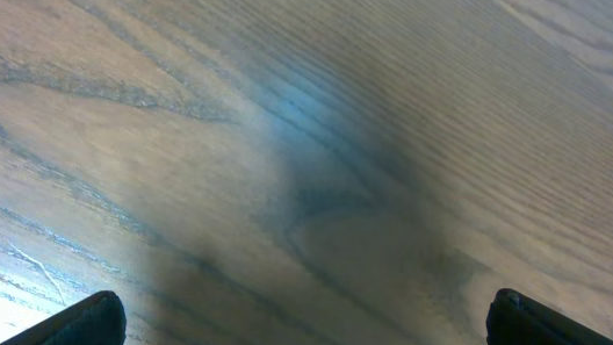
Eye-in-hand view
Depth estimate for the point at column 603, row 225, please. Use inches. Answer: ~9.7in
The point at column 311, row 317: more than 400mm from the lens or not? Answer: no
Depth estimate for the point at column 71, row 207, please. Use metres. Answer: ~0.146m
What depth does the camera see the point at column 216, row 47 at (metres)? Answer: ~0.184m
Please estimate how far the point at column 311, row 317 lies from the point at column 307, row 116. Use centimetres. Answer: ~9.7cm
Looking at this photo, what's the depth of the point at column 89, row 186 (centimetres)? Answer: ~15.0cm
